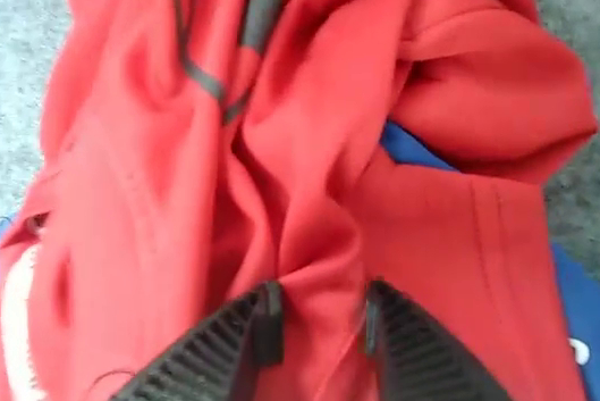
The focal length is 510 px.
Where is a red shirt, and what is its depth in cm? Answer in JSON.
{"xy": [459, 83], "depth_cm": 13.8}
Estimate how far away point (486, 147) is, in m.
0.137
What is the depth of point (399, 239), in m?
0.128
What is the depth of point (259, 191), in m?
0.120
